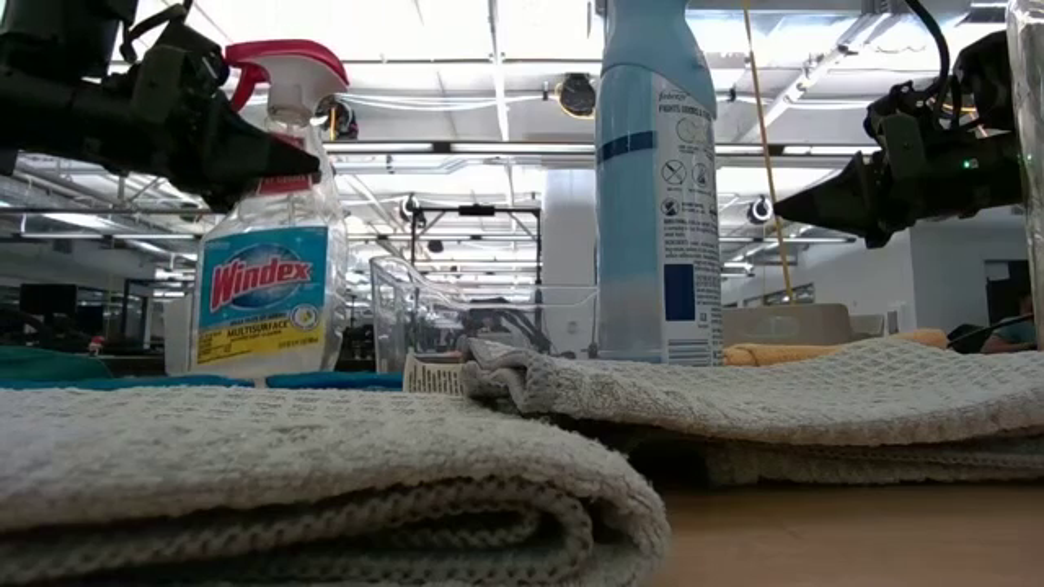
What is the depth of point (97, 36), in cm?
37.4
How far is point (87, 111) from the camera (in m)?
0.356
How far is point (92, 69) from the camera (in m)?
0.391
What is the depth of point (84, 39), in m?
0.367
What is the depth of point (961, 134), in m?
0.422
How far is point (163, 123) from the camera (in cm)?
31.1
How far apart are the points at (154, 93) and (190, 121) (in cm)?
4.2
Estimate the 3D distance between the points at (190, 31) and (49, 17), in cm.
8.1
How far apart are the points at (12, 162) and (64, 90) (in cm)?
7.2
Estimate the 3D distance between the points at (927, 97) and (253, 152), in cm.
52.1
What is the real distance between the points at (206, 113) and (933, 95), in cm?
54.4
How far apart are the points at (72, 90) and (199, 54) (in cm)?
8.2
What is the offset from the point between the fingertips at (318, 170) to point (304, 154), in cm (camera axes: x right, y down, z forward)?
-0.4, -0.8, -1.9
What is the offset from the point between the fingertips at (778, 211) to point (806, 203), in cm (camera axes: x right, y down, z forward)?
1.5, -0.4, -2.0
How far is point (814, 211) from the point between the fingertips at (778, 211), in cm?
3.2
